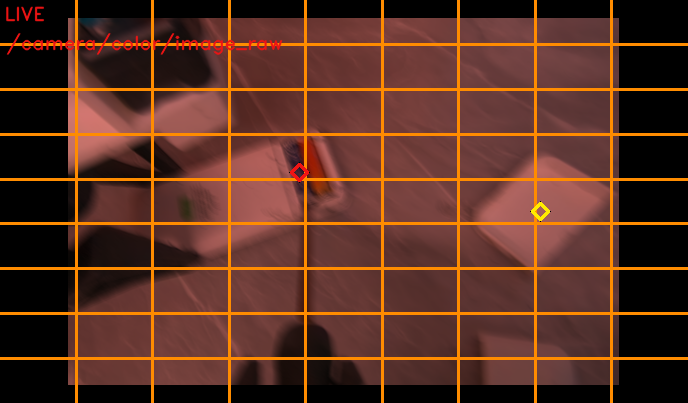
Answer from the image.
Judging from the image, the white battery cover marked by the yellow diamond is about 6 cm long.
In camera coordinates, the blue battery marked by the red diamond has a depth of 20 cm.
